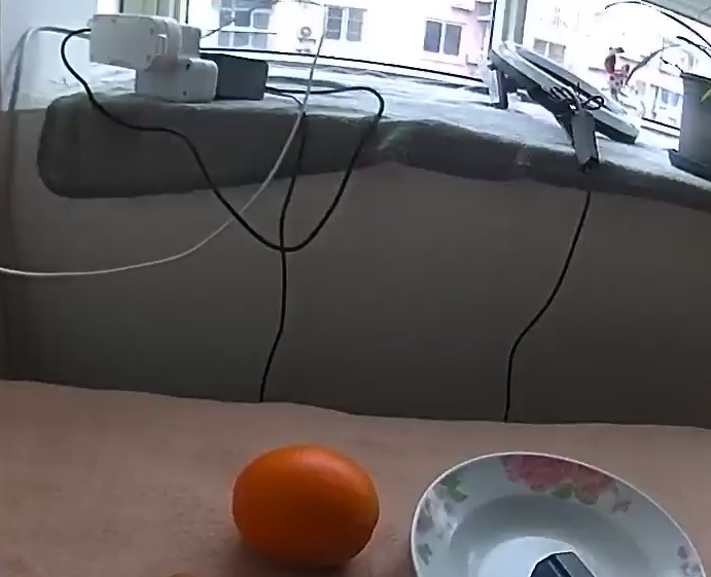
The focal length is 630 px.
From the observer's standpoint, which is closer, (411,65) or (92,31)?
(92,31)

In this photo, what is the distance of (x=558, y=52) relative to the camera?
50.59 inches

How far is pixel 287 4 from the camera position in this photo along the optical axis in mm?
1235

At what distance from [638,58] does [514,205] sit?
3.188 ft

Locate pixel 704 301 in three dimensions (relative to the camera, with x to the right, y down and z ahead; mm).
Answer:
(382, 2, 614)

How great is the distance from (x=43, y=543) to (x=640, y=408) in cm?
61.0

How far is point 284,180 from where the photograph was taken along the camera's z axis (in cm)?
52.8

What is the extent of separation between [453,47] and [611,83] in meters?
0.347

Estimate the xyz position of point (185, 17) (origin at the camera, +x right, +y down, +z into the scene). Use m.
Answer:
(-0.329, -0.571, 1.192)

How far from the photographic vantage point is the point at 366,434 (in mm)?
436

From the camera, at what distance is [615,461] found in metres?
0.445

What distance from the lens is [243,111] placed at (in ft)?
1.680

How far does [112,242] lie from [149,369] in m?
0.131

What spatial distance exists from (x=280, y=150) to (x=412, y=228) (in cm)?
13.2

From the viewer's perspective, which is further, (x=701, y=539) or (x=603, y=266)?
(x=603, y=266)

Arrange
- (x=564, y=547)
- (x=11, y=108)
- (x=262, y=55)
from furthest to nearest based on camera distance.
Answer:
(x=262, y=55) → (x=11, y=108) → (x=564, y=547)

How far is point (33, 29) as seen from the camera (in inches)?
20.58

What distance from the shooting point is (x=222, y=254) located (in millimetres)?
545

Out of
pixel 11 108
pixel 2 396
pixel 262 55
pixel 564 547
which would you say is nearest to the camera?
pixel 564 547

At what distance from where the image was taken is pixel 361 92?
60.6 cm

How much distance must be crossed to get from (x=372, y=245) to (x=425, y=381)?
0.145 metres

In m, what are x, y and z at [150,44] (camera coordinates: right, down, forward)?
(-0.169, -0.217, 0.501)
